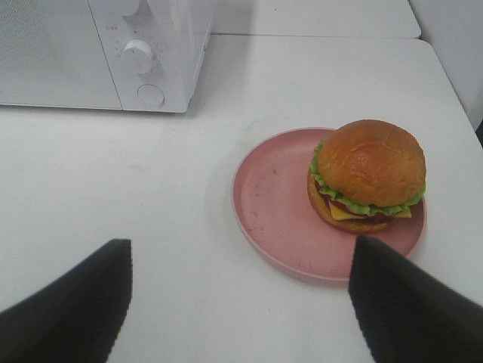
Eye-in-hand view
Q1. The burger at pixel [370, 170] is the destination. Which way should the pink plate at pixel [279, 205] be pushed: left or right?
A1. right

Q2. Is a 50 centimeters forward movement of the gripper going to overshoot the pink plate at pixel [279, 205] with the fingertips?
A2. yes

